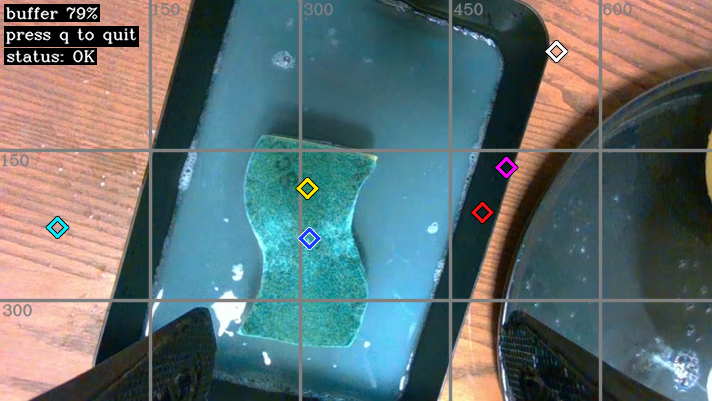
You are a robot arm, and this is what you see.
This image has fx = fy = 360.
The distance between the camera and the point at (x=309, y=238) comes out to 203 millimetres.
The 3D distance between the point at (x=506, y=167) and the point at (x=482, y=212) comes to 31 millimetres.
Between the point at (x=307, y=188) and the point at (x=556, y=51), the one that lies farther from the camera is the point at (x=556, y=51).
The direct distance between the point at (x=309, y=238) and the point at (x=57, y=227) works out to 151 millimetres.
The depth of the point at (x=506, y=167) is 221 millimetres.
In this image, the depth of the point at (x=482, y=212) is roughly 229 millimetres.
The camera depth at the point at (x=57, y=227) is 211 millimetres.
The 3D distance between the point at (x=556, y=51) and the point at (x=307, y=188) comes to 192 millimetres.
